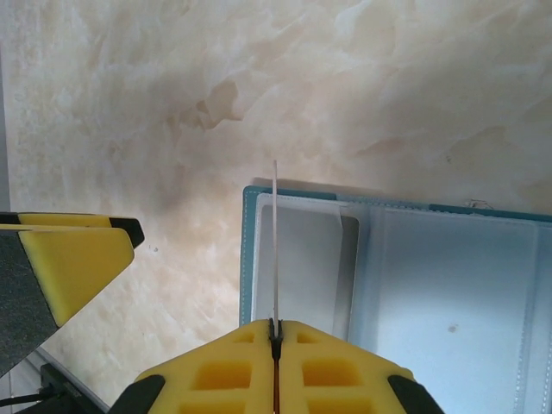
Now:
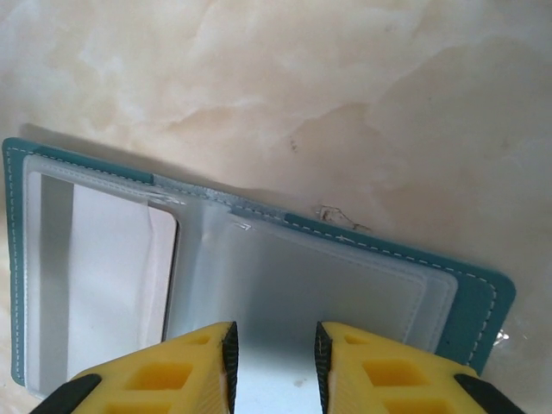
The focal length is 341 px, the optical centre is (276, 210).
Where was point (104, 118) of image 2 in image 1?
[313, 151]
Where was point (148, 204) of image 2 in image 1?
[344, 201]
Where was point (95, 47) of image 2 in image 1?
[311, 108]
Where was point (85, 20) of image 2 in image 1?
[307, 93]
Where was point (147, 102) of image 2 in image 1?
[344, 138]
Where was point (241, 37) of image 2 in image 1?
[411, 93]
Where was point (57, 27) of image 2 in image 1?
[289, 99]
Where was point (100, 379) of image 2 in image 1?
on the gripper
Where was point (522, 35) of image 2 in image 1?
out of view
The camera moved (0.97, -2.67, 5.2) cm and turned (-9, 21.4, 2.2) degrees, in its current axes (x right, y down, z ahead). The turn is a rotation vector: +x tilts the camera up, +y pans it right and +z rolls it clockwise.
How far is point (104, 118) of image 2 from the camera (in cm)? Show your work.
Match in image 1: (313, 151)
Lens distortion: small
Corrected for the turn = (313, 151) rotated by (9, -21.4, -2.2) degrees = (178, 91)
Parallax in x = 178 - 104 = 74 px
Pixels from centre = 178 - 276 = -98 px
Depth = (focal length · move right - pixels from centre · move ahead) / parallax = (341 · 0.97 - (-98) · 5.2) / 74 = (330.77 - (-509.6)) / 74 = 840.37 / 74 = 11.4 cm
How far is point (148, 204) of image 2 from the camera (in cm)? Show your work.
Match in image 1: (344, 201)
Lens distortion: small
Corrected for the turn = (344, 201) rotated by (9, -21.4, -2.2) degrees = (213, 146)
Parallax in x = 213 - 148 = 65 px
Pixels from centre = 213 - 276 = -63 px
Depth = (focal length · move right - pixels from centre · move ahead) / parallax = (341 · 0.97 - (-63) · 5.2) / 65 = (330.77 - (-327.6)) / 65 = 658.37 / 65 = 10.1 cm
